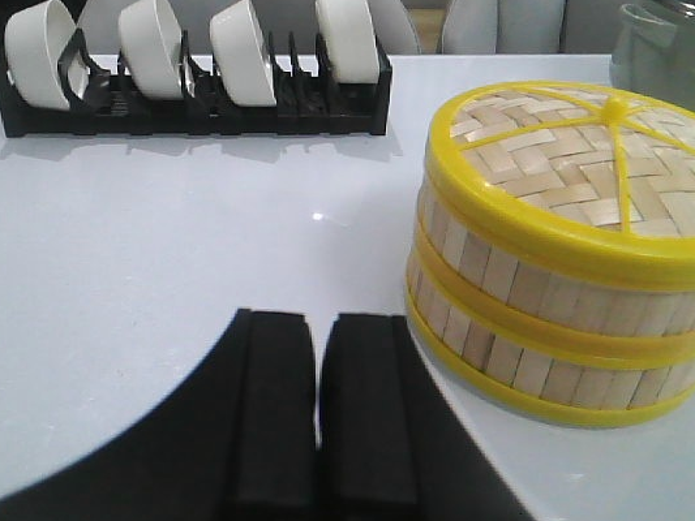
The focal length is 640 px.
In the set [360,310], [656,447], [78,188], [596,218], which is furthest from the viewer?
[78,188]

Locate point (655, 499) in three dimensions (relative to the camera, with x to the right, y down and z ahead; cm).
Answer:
(17.7, 13.7, 39.0)

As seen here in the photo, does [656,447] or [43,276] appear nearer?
[656,447]

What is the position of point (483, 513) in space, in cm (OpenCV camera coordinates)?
(1.5, 2.8, 7.4)

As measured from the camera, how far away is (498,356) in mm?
414

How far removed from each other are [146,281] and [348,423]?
1.433 feet

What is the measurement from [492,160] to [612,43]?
0.815 metres

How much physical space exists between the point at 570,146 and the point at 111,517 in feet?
1.247

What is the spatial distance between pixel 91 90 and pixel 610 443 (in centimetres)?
59.9

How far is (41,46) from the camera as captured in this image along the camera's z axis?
0.603 m

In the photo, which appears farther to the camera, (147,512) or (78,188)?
(78,188)

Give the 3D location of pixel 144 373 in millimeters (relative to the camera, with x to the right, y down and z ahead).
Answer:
(-135, 75, 427)

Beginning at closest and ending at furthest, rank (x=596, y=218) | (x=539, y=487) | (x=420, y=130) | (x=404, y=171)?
(x=596, y=218)
(x=539, y=487)
(x=404, y=171)
(x=420, y=130)

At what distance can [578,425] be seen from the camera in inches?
16.70

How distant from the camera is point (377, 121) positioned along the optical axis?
0.696 meters

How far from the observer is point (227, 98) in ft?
2.219

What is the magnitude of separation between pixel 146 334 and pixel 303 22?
650mm

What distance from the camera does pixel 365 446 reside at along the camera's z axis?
0.083 metres

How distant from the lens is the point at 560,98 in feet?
1.489

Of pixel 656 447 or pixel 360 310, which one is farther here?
pixel 360 310

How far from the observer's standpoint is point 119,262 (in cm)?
51.0

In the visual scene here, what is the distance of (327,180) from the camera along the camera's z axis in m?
0.630

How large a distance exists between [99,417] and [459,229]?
0.250 m
